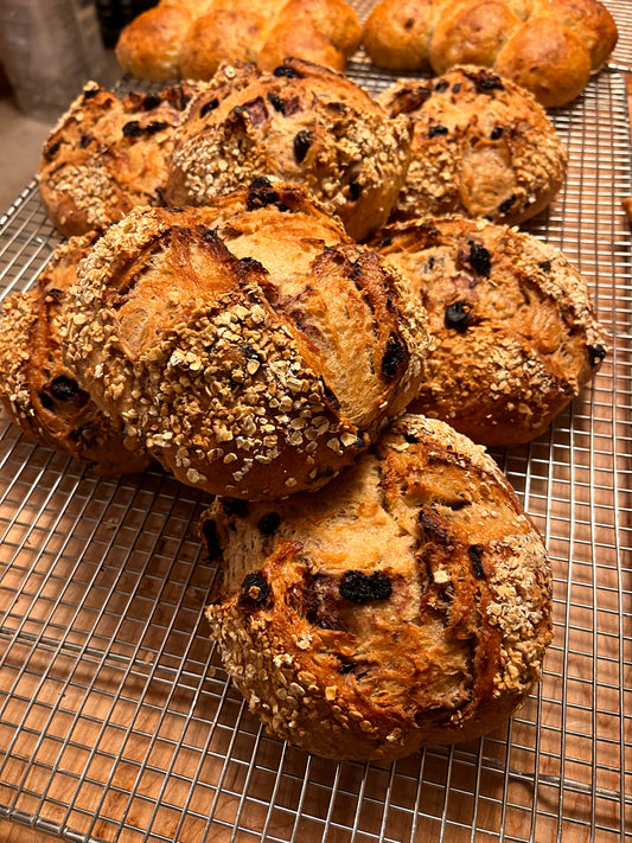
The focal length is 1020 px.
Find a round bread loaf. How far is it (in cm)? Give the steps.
Position in the image: (246, 339)
Endpoints: (75, 300), (416, 382)
Apparent size = sqrt((416 - 75)**2 + (382 - 300)**2) = 351 px
True size ~ 14.5 cm
Distance = focal length * true size / apparent size = 1020 * 14.5 / 351 = 42.1 cm
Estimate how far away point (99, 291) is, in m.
0.429
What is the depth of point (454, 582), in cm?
41.0
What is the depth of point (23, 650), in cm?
48.6
